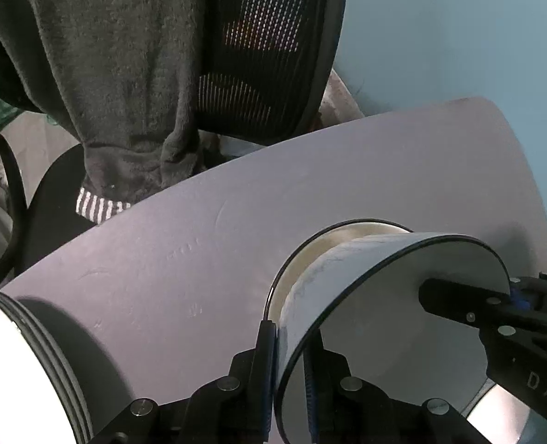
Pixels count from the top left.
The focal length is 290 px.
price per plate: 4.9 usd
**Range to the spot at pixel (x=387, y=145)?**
Around 0.207 metres

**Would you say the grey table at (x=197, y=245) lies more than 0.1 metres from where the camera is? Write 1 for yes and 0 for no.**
1

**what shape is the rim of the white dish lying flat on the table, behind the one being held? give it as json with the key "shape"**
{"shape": "round"}

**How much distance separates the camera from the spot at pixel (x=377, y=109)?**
Around 0.508 metres

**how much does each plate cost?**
each plate costs 4.9 usd.

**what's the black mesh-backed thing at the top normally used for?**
sitting on

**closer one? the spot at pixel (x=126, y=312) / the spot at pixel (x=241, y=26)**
The spot at pixel (x=126, y=312)

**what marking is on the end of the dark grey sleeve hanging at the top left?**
black and white stripes

